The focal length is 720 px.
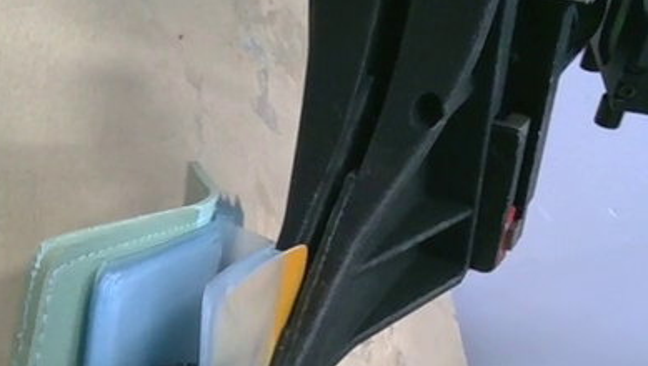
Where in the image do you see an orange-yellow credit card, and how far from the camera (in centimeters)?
(245, 361), 15.6 centimeters

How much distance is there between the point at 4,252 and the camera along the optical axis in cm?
21.7

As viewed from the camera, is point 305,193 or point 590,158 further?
point 590,158

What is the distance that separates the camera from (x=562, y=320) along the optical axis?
2.444 feet

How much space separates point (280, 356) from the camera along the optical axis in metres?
0.17

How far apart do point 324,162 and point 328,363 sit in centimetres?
5.3

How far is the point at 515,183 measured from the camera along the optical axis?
216mm

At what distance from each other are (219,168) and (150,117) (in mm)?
53

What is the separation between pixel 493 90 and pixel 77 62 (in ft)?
0.53

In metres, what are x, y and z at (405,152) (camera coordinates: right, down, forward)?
(0.020, -0.007, 0.184)

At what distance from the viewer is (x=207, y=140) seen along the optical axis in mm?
356

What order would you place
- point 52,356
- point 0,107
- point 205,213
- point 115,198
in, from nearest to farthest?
point 52,356 < point 205,213 < point 0,107 < point 115,198

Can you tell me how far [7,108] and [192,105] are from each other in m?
0.12

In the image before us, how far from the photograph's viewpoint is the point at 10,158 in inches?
9.11

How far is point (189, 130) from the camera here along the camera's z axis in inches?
13.46

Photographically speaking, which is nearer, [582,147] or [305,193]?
[305,193]

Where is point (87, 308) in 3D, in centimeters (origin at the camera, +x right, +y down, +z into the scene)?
(-3.9, 2.1, 11.7)

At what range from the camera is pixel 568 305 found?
0.74 m
